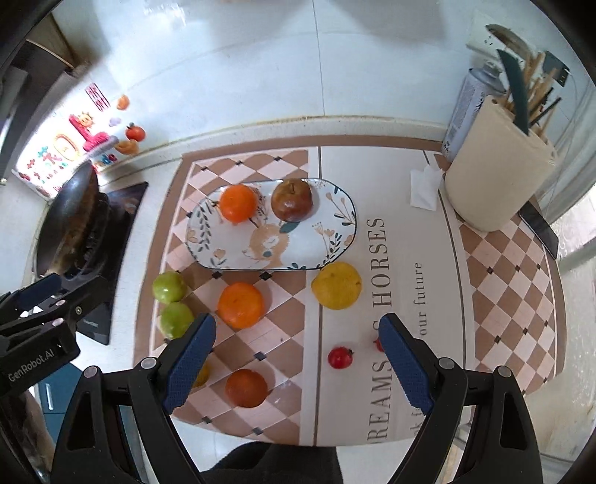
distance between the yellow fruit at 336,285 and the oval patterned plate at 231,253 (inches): 7.1
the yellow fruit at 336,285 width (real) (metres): 0.061
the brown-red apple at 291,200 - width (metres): 0.060
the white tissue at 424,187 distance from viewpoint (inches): 13.7
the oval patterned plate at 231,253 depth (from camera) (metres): 0.358
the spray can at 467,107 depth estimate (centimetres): 25.9
